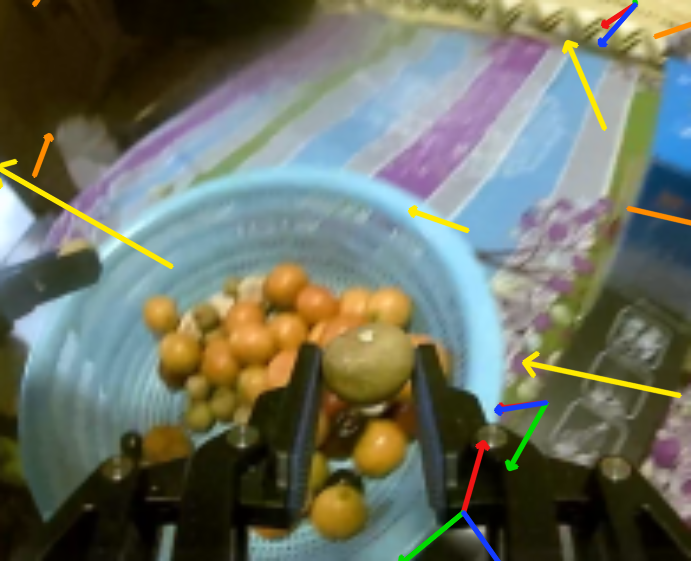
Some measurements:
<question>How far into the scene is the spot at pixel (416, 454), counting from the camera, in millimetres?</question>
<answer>About 271 mm</answer>
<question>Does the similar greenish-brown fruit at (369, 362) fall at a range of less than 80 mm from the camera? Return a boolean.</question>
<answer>False</answer>
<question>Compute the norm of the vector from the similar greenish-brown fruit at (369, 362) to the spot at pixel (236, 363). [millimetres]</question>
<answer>About 240 mm</answer>
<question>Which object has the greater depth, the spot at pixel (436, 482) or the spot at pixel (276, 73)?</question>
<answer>The spot at pixel (276, 73)</answer>
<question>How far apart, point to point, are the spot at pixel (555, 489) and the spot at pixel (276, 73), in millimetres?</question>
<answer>About 788 mm</answer>
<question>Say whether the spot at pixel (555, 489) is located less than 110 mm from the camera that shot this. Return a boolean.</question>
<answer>True</answer>
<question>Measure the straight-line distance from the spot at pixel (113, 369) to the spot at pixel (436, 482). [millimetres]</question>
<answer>About 343 mm</answer>
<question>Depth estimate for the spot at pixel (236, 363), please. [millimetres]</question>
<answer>About 326 mm</answer>
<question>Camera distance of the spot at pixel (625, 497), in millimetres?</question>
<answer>About 54 mm</answer>
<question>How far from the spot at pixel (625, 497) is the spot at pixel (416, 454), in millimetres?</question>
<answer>About 233 mm</answer>
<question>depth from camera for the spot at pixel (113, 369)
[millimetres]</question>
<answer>About 328 mm</answer>
